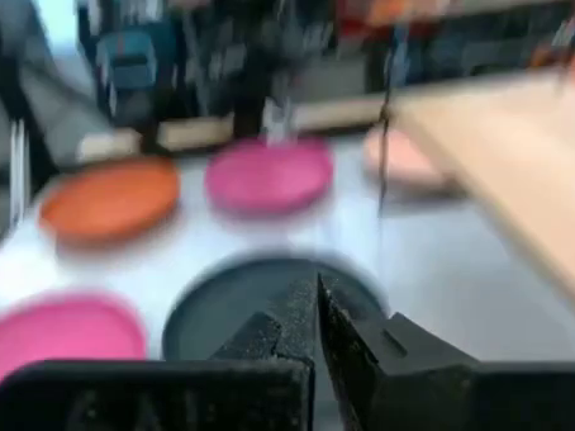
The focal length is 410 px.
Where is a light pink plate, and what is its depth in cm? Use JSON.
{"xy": [265, 178], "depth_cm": 59.9}
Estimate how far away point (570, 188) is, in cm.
26.0
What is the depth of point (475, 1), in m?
2.546
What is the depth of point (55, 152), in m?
0.706
